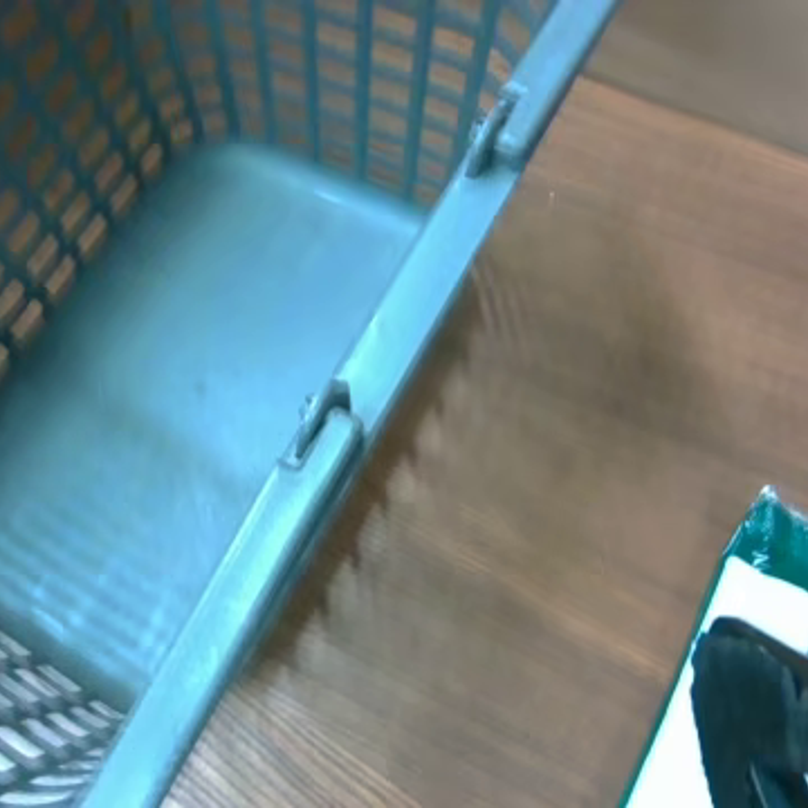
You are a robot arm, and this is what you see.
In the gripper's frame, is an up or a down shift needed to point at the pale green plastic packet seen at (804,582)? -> down
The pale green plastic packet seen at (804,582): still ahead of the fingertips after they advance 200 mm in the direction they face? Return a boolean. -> true
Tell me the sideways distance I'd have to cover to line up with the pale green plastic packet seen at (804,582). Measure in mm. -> right 281 mm
